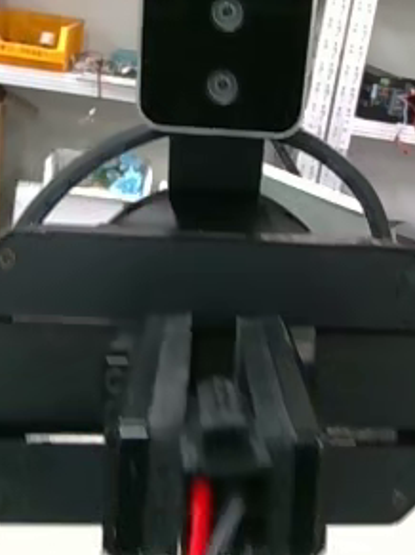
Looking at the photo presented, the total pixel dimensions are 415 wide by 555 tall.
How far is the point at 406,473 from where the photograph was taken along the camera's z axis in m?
0.176

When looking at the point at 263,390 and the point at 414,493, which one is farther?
the point at 414,493

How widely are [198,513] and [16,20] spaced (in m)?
2.743

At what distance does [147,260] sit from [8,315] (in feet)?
0.109

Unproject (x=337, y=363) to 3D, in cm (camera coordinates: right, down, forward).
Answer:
(3.1, 2.0, 17.6)

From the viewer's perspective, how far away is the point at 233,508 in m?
0.101

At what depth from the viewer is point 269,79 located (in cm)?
18.6

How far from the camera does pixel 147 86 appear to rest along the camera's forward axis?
18.9 cm

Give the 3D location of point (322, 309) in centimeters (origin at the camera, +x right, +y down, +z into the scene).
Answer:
(2.7, 0.7, 17.4)

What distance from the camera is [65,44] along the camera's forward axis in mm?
2496

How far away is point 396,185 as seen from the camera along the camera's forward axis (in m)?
2.958

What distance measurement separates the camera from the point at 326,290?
17.4 centimetres

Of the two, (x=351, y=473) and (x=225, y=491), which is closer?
(x=225, y=491)

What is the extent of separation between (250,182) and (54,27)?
262.5 cm

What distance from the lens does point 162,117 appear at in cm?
19.3

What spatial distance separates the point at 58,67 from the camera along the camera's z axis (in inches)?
98.57

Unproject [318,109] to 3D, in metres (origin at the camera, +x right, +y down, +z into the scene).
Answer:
(0.388, -0.587, 2.553)

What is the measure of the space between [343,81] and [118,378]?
8.142 feet

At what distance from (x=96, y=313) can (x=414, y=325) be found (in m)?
0.074

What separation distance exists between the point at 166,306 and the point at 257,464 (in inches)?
2.88

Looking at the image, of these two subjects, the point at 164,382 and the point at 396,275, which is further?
the point at 396,275
